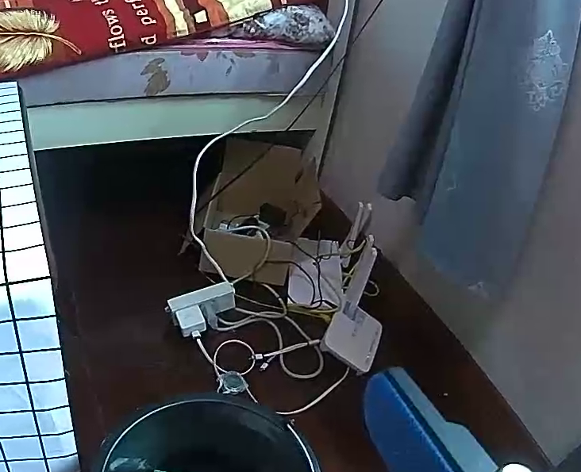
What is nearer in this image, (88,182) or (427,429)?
(427,429)

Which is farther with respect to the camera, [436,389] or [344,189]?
[344,189]

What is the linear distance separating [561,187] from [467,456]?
77.7 cm

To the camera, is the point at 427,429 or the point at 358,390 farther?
the point at 358,390

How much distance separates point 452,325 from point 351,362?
237 mm

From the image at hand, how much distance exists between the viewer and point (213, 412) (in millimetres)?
549

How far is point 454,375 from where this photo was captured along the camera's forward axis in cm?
94.5

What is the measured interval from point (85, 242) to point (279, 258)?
460mm

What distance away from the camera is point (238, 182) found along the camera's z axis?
48.11 inches

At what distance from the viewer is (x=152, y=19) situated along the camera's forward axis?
85.0 cm

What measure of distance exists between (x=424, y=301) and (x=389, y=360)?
155mm

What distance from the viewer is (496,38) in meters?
0.608

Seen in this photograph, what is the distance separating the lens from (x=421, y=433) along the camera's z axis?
93mm

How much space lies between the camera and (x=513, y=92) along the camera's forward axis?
1.949 feet

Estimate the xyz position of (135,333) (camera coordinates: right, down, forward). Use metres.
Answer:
(-0.295, 0.191, 0.895)

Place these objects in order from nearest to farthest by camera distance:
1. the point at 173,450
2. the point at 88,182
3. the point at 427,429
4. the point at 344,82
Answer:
the point at 427,429 → the point at 173,450 → the point at 344,82 → the point at 88,182

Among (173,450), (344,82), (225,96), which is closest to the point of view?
(173,450)

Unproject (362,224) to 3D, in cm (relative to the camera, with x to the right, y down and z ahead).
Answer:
(17.4, -2.6, 116.5)

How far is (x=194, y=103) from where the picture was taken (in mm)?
999

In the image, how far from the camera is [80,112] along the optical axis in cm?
87.1

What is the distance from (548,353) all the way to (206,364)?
2.084ft

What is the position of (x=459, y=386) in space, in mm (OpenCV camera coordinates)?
(362, 300, 930)

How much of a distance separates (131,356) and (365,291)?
1.812 feet
